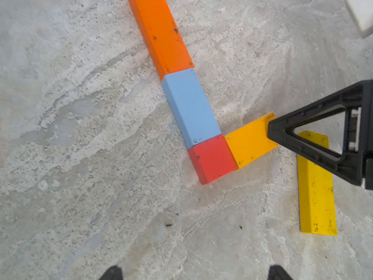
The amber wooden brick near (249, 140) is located 13 cm from the end effector's fingertips.
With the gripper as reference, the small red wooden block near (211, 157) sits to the right.
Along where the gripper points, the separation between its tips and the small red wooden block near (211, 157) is 10 cm.
